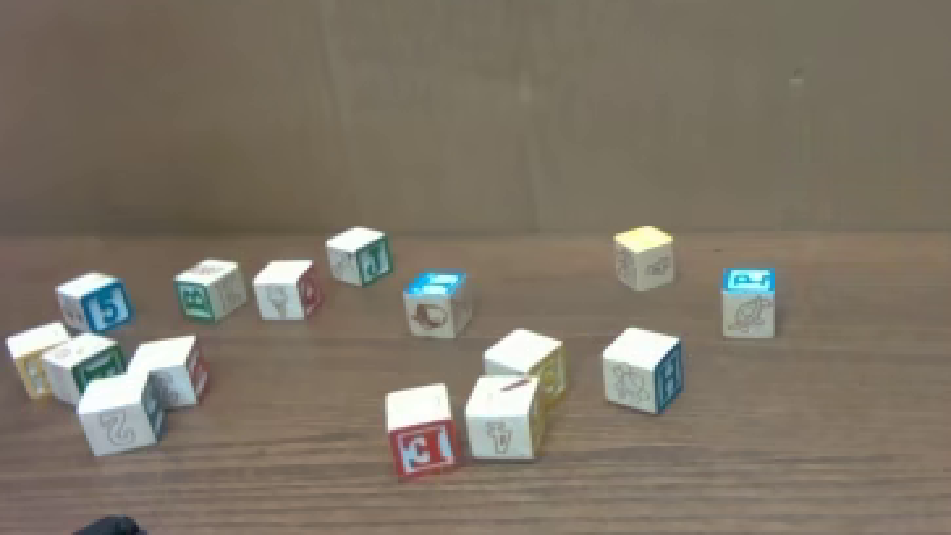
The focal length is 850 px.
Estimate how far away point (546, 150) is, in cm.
61.9
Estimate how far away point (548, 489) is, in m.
0.388
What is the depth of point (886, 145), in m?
0.575
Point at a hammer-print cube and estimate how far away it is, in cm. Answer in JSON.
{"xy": [93, 297], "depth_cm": 53.9}
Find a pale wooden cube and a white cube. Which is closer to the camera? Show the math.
Pale wooden cube: at (645, 253), depth: about 54.0 cm
White cube: at (645, 352), depth: about 43.3 cm
Comparison: 43.3 < 54.0
Answer: white cube
